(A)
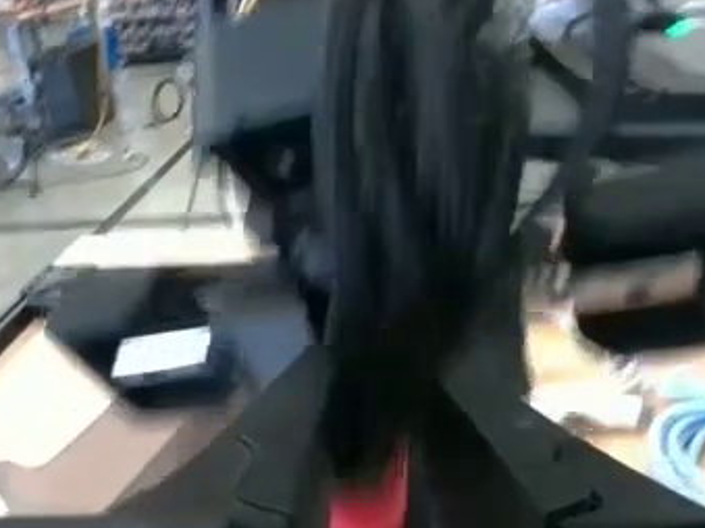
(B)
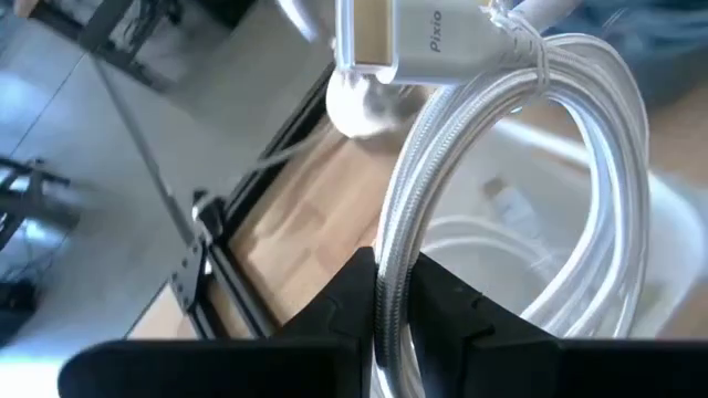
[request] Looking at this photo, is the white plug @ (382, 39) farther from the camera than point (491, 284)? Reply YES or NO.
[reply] NO
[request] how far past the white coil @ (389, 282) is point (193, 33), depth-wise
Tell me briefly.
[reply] 259.3 cm.
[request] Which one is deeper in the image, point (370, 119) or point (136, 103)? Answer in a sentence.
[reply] Point (136, 103) sits farther back.
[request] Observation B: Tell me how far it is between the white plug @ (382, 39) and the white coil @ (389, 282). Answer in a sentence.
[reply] That's roughly 5.6 cm.
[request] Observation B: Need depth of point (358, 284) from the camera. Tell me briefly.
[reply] Depth: 8.1 cm.
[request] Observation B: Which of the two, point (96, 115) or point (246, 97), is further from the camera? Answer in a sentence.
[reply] Point (96, 115), it's more distant.
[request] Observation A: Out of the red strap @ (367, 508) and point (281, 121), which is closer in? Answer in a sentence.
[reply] The red strap @ (367, 508) sits closer.
